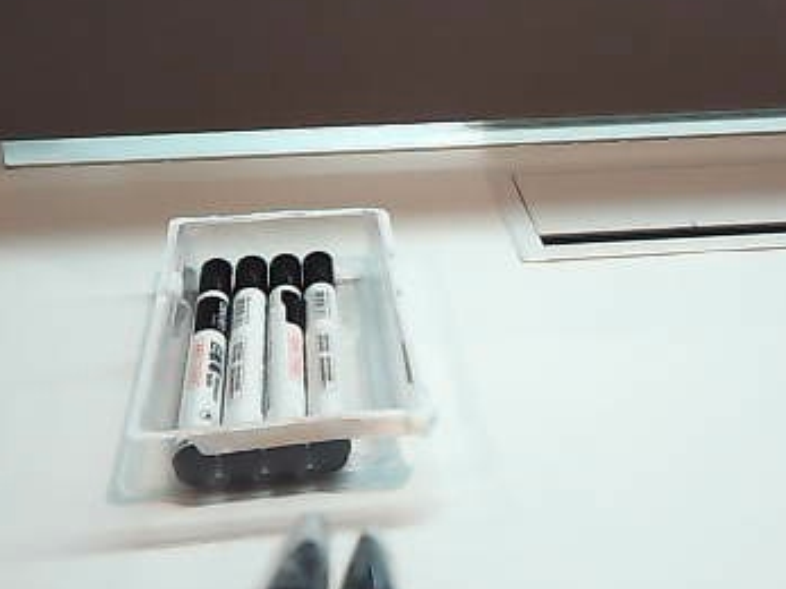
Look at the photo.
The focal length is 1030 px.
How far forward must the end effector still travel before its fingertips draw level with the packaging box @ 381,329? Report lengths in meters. 0.282 meters
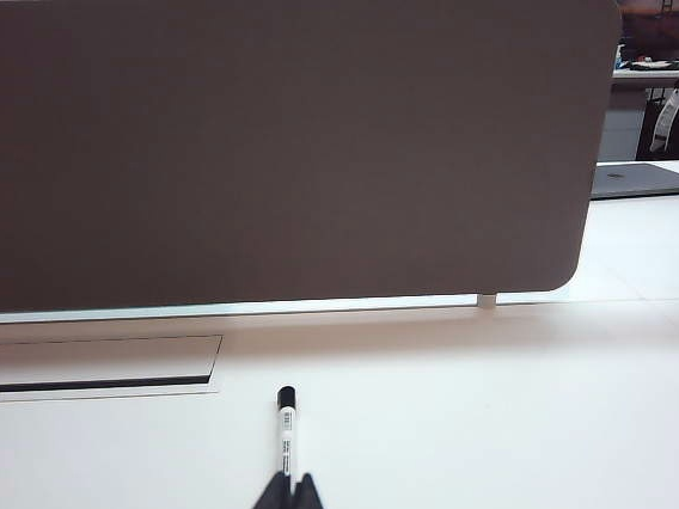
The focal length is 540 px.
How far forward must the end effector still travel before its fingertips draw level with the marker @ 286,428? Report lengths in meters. 0.260 meters
